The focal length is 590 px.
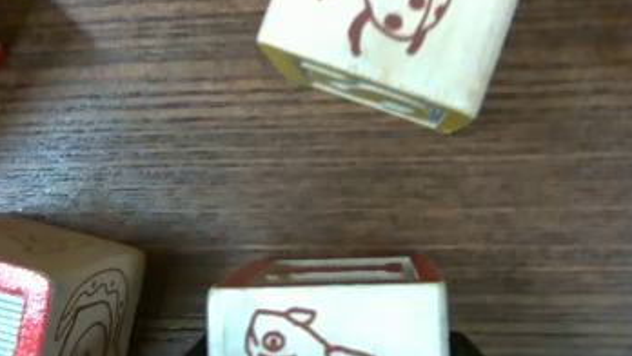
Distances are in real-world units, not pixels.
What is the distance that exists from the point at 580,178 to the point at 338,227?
0.043m

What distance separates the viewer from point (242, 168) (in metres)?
0.107

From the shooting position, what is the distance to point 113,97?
11.0cm

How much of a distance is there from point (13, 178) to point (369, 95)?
2.75 inches

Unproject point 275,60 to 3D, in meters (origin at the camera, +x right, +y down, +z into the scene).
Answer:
(-0.006, -0.018, 0.088)

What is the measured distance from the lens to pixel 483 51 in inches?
2.90

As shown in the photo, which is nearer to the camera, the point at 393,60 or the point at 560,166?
the point at 393,60

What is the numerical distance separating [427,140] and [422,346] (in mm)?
41

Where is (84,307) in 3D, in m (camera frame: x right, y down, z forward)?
(-0.034, 0.019, 0.089)

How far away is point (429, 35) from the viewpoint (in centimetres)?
7.4

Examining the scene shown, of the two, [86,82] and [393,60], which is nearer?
[393,60]

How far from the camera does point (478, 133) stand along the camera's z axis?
0.102 meters

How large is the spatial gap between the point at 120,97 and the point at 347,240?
0.163 feet

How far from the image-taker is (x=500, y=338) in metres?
0.101

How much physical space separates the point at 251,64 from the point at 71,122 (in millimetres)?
36

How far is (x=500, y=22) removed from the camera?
74 mm

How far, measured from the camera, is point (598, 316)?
0.326 ft

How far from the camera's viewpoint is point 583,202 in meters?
0.100

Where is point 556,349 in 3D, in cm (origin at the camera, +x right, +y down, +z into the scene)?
(4.1, 2.9, 10.0)

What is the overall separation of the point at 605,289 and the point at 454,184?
3.1 cm

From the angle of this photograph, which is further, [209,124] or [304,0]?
[209,124]
